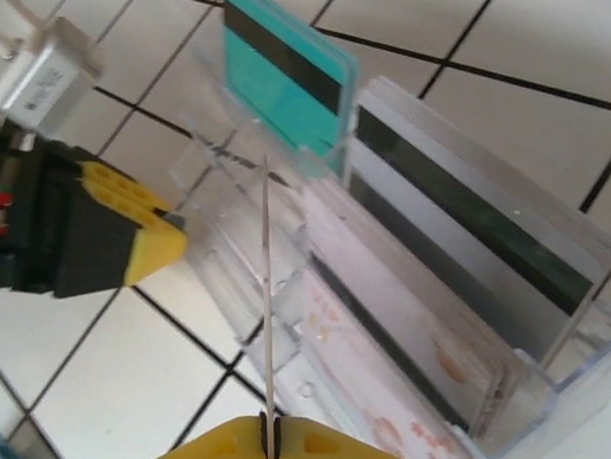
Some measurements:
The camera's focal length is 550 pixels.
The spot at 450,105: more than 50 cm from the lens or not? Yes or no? no
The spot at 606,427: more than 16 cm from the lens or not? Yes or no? yes
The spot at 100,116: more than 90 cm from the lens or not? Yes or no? no
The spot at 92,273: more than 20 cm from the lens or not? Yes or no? yes
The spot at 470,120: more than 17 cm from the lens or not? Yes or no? yes
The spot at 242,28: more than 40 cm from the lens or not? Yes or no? no
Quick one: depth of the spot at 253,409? 26.2 cm
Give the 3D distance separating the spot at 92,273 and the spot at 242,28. 13.7 cm
